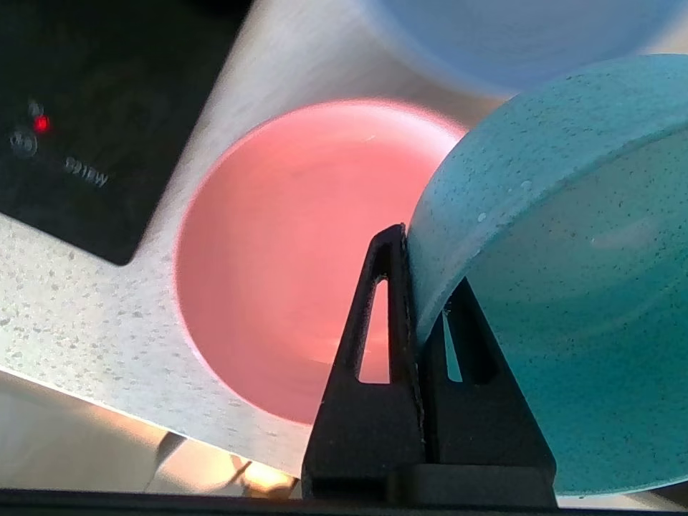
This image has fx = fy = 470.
Operator: How far away does the cooktop at (x=9, y=107) sit from the point where this was shot? (in millimeters) Leave out the unit.
Robot: 250
Operator: Is the speckled teal round bowl at (x=625, y=287) in front of the surface at (x=470, y=98), as seen from the camera? Yes or no?
Robot: Yes
Operator: How far from the camera would you say the surface at (x=665, y=372) is? (in millimeters) Leave out the unit.
Robot: 167
Operator: Estimate the camera's range to the surface at (x=190, y=403). (in millimeters) Leave out the unit.
Robot: 317
Operator: Compared with the surface at (x=306, y=268), is the surface at (x=644, y=341) closer to the camera? Yes or no?
Robot: Yes
Operator: Work out how far the surface at (x=640, y=437) is from the camera's viewpoint. (in millimeters) Leave out the unit.
Robot: 163
Operator: Is the surface at (x=679, y=401) nearer than 210 mm to the camera or not? Yes or no?
Robot: Yes
